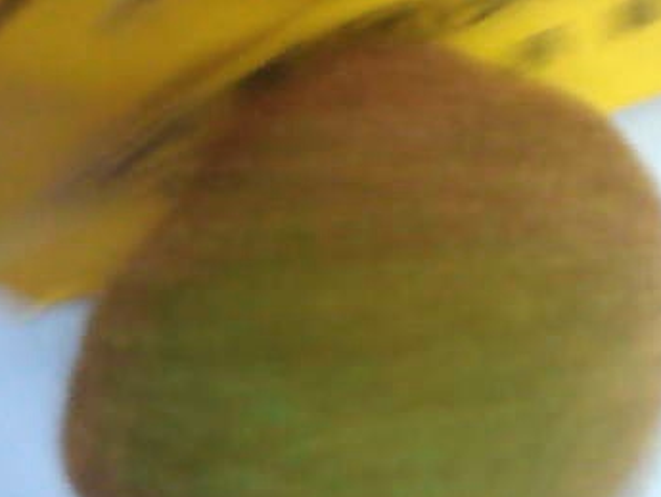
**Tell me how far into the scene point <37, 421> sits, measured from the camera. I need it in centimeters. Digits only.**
14.8

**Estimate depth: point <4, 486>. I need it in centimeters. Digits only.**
14.7

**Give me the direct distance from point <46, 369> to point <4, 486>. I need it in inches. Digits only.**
0.8

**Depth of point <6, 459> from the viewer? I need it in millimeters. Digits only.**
148

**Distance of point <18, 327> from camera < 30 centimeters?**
Yes.

